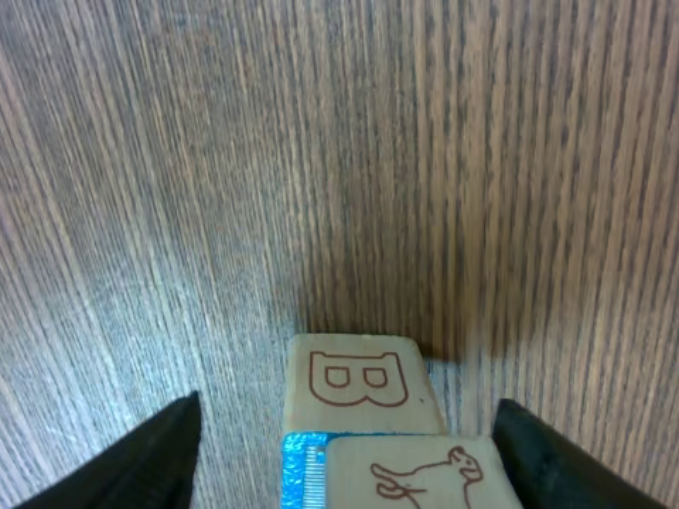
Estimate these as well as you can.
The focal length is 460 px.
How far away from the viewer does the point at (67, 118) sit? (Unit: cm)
9.6 cm or so.
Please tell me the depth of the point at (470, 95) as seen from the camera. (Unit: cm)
8.6 cm.
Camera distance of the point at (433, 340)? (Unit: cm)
Roughly 10.8 cm from the viewpoint.
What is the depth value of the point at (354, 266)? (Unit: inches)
The depth is 4.0 in.
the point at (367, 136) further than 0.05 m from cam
yes
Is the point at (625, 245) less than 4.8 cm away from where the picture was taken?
no
